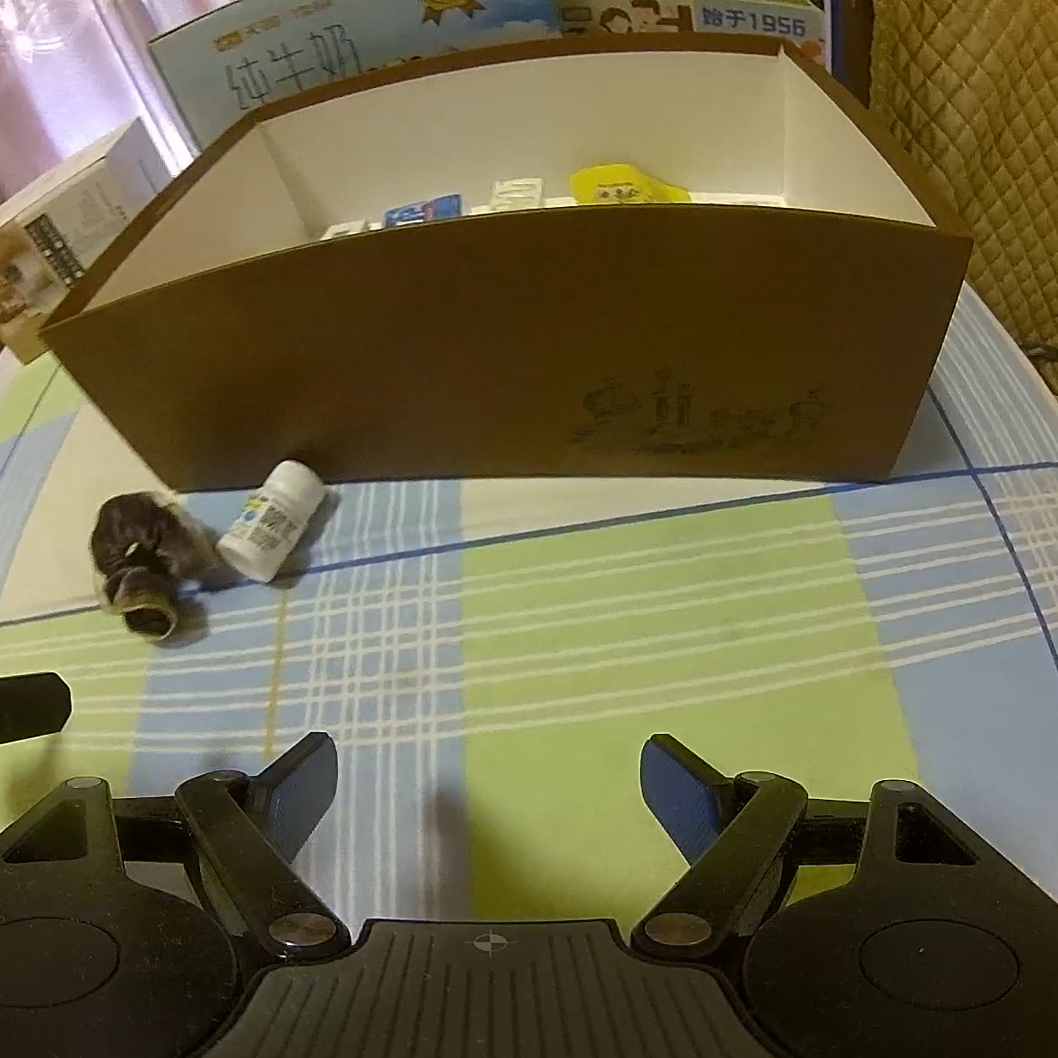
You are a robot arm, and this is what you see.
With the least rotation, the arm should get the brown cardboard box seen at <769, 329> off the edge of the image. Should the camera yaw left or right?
left

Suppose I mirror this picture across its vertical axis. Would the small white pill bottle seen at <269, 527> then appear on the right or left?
right

